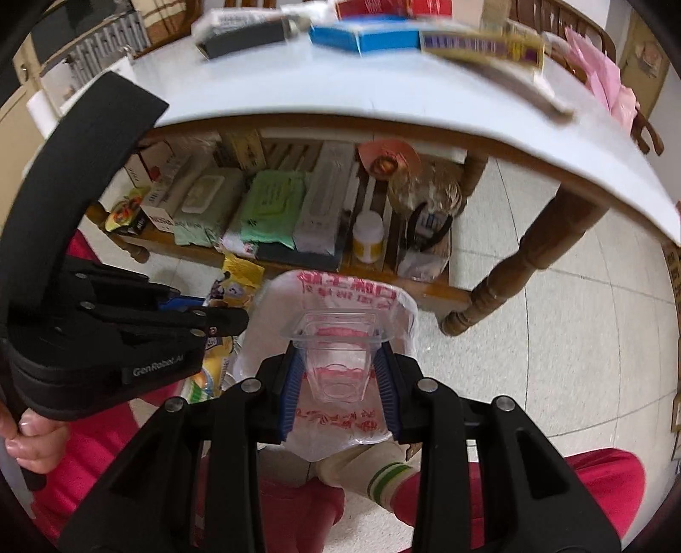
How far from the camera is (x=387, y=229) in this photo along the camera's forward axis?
0.466 metres

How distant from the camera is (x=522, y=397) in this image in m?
0.461

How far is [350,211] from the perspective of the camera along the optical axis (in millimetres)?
469

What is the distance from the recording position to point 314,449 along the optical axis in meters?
0.275

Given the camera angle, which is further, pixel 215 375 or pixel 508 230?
pixel 508 230

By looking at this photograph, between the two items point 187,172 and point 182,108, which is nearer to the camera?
point 182,108

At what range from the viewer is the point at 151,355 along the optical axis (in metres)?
0.067

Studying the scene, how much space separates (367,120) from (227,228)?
0.423 meters

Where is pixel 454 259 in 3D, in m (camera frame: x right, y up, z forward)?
(0.294, 0.037, 0.633)

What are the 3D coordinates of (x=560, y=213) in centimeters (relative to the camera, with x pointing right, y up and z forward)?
(21.9, 6.0, 18.7)

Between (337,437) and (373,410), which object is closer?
(337,437)

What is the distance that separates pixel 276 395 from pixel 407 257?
0.333 m

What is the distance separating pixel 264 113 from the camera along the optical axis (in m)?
0.109

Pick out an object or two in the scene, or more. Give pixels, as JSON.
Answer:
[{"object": "clear plastic cup", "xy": [338, 355]}]

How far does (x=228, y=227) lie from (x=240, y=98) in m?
0.389

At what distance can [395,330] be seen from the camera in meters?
0.378

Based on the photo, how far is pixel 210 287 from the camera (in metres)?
0.614

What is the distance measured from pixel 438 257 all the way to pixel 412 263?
0.042m
